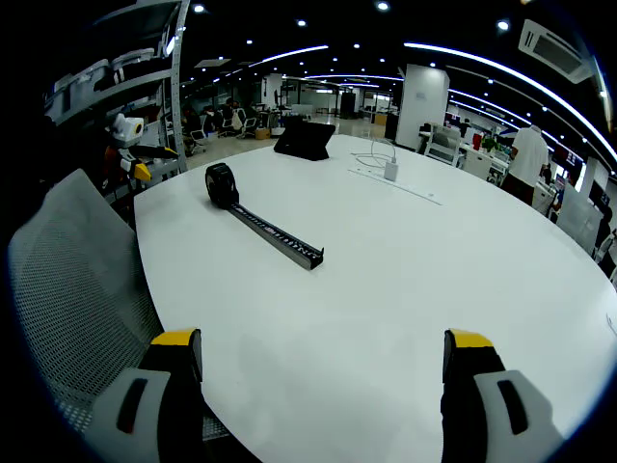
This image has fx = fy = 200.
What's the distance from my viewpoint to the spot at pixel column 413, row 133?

Its depth is about 4321 millimeters.

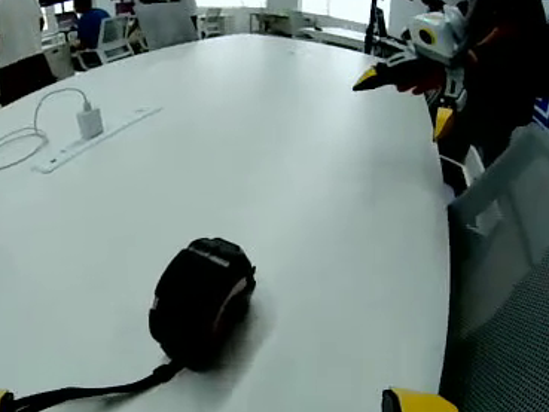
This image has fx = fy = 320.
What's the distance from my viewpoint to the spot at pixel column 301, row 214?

Its depth is about 368 millimeters.

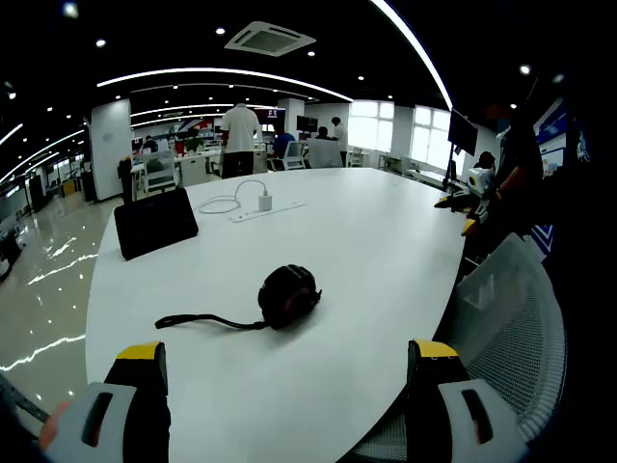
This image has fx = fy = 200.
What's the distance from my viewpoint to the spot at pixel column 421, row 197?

Its depth is about 1112 millimeters.

